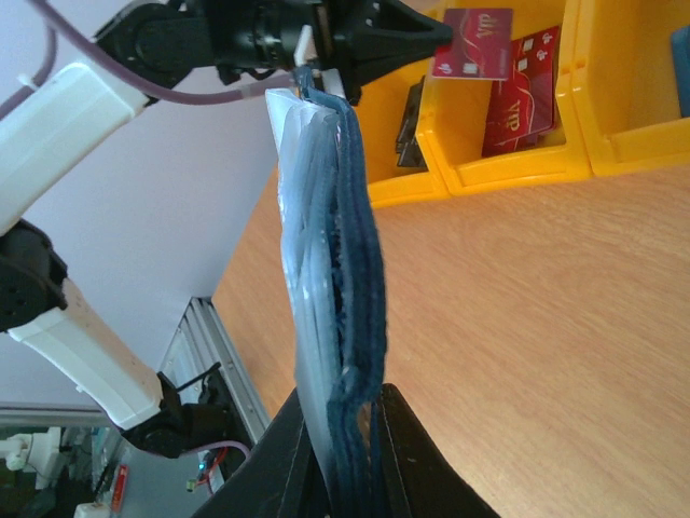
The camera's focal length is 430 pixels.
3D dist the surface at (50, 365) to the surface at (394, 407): 89.2 cm
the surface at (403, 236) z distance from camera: 46.0 cm
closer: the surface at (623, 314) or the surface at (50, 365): The surface at (623, 314)
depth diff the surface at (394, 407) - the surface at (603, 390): -20.4 cm
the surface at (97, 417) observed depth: 82.6 cm
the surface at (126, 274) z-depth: 77.8 cm
